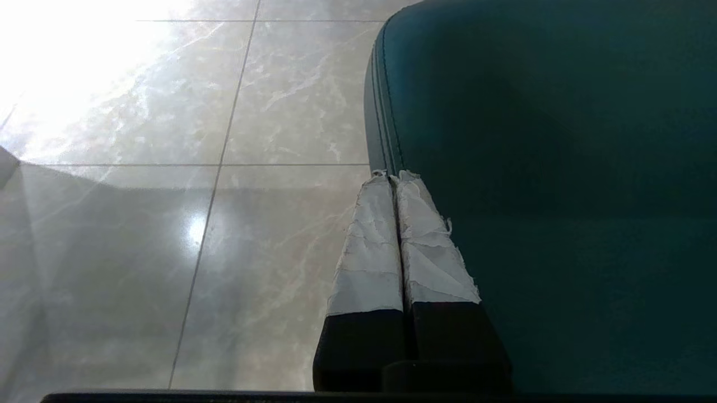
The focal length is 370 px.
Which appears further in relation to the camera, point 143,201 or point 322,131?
point 322,131

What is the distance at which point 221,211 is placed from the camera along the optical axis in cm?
86.4

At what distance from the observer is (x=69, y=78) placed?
1074mm

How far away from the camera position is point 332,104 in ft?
3.453

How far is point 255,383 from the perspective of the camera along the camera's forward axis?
26.77 inches

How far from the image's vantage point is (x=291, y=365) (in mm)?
697

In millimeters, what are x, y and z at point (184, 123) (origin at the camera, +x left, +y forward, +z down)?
(481, 1000, -225)

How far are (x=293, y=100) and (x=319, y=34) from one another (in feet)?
1.030

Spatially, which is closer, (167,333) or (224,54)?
(167,333)

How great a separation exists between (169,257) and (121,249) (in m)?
0.111

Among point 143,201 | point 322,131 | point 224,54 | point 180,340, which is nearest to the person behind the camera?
point 180,340

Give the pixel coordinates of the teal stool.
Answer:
(538, 168)

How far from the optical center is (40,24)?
1.196 meters

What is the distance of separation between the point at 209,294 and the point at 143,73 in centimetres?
75.5

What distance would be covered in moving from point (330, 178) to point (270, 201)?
15.9 cm

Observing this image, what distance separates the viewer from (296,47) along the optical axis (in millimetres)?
1180

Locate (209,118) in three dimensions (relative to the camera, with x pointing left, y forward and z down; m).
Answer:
(0.416, 1.013, -0.241)

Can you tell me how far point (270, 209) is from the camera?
0.872 meters
